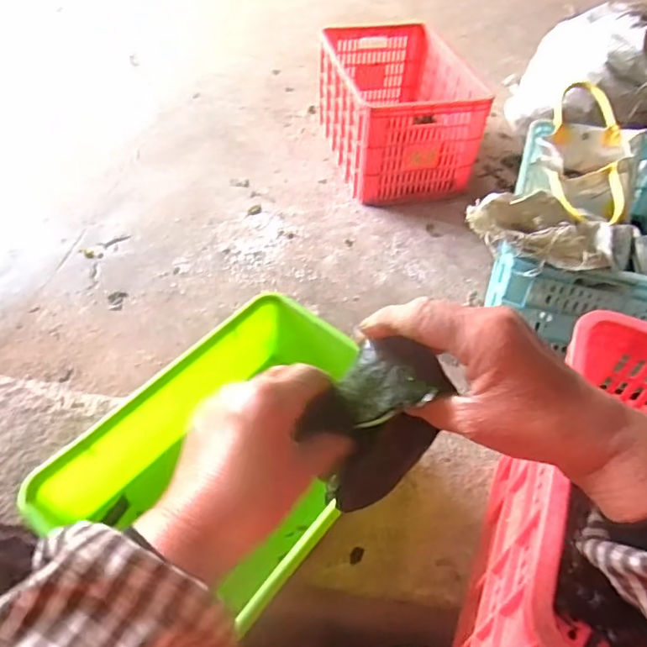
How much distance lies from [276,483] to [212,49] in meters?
2.430

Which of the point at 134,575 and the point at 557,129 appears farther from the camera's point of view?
the point at 557,129

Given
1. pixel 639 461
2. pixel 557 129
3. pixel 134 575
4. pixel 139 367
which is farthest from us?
pixel 557 129

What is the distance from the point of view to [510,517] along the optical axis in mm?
608

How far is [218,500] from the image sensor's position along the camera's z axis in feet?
0.834

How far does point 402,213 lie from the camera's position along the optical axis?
1585mm

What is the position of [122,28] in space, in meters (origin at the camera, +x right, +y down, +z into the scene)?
(-0.893, -1.311, 2.391)

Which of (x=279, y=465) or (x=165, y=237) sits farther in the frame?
(x=165, y=237)

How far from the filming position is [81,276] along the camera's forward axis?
1362mm

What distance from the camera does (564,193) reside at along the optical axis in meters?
1.194

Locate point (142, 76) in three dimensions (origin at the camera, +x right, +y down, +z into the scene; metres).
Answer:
(-0.722, -0.983, 2.148)

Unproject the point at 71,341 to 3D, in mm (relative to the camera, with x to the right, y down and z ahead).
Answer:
(-567, 41, 1211)

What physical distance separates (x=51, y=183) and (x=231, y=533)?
1.652 meters

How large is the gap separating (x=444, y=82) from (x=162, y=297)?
1.103 meters

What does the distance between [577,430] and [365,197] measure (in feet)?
4.556

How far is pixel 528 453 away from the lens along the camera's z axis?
10.36 inches

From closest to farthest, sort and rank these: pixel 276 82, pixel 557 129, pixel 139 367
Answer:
1. pixel 139 367
2. pixel 557 129
3. pixel 276 82

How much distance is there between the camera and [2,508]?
70.3 cm

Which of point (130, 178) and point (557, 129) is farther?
point (130, 178)

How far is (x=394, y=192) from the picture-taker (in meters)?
1.583

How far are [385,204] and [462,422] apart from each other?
1.393 meters

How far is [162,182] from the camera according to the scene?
5.402 ft

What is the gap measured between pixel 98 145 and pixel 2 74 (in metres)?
0.651
